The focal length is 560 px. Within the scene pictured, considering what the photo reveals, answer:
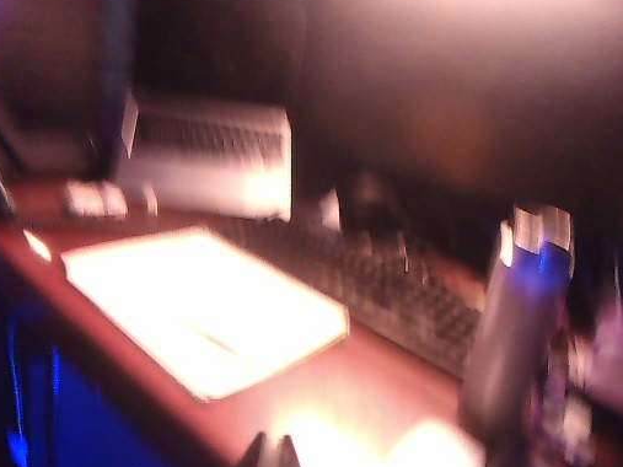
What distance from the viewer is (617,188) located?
29.45 inches

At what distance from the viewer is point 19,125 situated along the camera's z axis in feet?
3.841

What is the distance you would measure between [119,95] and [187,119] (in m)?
0.144

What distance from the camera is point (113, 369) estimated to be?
1.875 ft

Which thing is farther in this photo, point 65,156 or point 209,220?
point 65,156

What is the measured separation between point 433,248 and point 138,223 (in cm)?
48.5

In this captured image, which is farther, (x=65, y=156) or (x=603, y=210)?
(x=65, y=156)

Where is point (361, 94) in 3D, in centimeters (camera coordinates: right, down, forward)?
(9.2, -25.5, 100.8)

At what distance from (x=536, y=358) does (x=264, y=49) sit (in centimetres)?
81.0

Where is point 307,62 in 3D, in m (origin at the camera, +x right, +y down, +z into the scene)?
(-0.007, -0.334, 1.079)

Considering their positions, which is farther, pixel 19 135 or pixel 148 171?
pixel 19 135

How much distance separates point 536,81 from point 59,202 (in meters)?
0.757

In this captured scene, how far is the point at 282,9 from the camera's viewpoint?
108.3 cm

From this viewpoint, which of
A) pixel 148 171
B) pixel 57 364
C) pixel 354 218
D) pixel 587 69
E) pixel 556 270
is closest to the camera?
pixel 556 270

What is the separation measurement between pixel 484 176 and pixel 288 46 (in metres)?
0.484

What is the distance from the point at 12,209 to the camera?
2.780 ft

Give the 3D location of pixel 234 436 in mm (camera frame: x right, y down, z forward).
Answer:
(-67, 176, 492)

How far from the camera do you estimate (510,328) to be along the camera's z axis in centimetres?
51.3

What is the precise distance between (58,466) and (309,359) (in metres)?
0.838

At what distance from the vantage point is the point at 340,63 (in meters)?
1.028

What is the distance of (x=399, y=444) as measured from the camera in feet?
1.691

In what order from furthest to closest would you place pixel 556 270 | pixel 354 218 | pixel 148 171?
pixel 148 171 > pixel 354 218 > pixel 556 270

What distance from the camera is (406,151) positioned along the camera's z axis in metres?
0.971
